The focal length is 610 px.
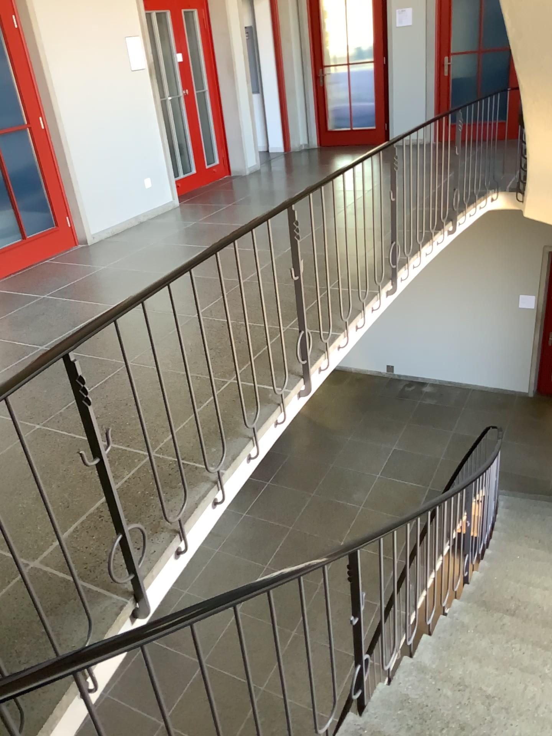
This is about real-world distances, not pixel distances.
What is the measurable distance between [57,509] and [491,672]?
2.24 meters

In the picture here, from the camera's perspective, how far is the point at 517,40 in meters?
2.68

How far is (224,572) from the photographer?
2613mm

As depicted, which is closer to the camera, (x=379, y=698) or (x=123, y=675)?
(x=123, y=675)

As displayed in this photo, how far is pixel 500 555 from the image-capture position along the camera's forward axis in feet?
16.0

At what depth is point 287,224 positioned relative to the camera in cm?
276

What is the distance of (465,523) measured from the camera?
402 centimetres

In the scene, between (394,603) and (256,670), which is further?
(394,603)

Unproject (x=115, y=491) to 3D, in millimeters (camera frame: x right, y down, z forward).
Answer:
(-622, 513, 2371)

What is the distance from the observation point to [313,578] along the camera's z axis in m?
2.01

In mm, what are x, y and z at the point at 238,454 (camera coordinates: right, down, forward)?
(-158, 413, 2668)

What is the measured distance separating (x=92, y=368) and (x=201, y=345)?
1.27m

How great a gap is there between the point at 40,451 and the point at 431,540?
2004 mm

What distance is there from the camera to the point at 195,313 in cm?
227

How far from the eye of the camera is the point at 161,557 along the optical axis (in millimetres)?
2115

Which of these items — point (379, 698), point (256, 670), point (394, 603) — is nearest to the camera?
point (256, 670)

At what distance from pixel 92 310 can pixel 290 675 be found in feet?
9.99

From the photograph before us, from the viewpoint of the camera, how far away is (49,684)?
5.49 ft

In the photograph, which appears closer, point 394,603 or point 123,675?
point 123,675

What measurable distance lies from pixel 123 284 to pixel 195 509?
2.75 meters

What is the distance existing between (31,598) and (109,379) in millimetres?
1374

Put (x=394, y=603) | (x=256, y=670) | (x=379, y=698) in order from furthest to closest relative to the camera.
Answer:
(x=394, y=603), (x=379, y=698), (x=256, y=670)

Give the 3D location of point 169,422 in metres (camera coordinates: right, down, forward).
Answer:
(-0.49, 0.29, 2.82)
